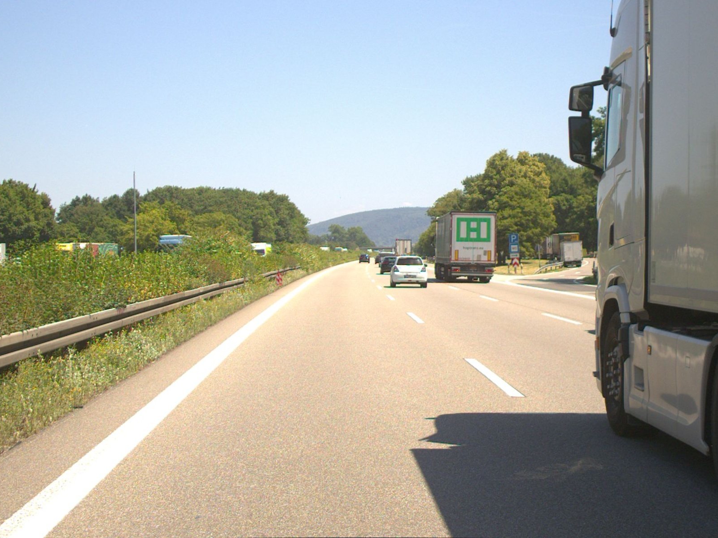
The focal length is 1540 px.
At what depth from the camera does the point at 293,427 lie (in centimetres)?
1352

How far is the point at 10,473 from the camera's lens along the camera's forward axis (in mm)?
10548

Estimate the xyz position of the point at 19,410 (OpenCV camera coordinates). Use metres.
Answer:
(-2.99, 1.23, 13.50)

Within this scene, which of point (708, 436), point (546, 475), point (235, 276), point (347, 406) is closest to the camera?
point (708, 436)

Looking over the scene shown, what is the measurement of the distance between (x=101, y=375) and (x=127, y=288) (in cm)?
666

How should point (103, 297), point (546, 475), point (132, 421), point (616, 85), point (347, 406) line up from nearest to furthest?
point (546, 475) → point (616, 85) → point (132, 421) → point (347, 406) → point (103, 297)

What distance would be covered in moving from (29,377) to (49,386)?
13.7 inches

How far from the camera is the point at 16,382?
14.5 meters

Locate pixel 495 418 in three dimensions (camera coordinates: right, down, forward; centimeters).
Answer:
(126, 138, 1430)

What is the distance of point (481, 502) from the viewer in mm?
9485

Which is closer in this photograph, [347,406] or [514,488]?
[514,488]

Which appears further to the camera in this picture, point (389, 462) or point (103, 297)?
point (103, 297)

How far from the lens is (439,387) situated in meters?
17.4

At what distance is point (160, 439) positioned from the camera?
1259cm

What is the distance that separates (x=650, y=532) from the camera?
849cm

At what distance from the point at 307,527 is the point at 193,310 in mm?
21759

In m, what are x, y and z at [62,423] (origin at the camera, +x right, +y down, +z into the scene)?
(-2.63, 1.36, 13.64)

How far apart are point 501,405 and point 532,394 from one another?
3.88 ft

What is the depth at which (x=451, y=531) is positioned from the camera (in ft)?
27.6

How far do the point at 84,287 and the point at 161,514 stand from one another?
10.8m

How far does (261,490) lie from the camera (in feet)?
32.4

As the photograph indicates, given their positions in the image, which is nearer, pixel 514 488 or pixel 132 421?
pixel 514 488

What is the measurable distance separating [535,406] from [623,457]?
3881 millimetres
